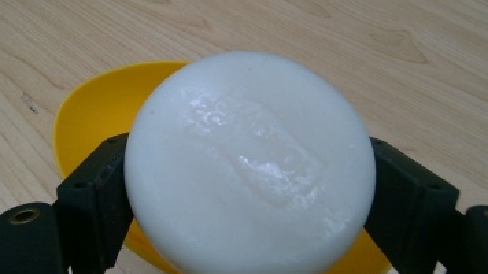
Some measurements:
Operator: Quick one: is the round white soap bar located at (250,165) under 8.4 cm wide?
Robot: yep
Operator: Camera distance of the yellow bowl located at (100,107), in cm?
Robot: It's 12.2 cm away.
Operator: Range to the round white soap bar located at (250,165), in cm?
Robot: The depth is 6.7 cm.
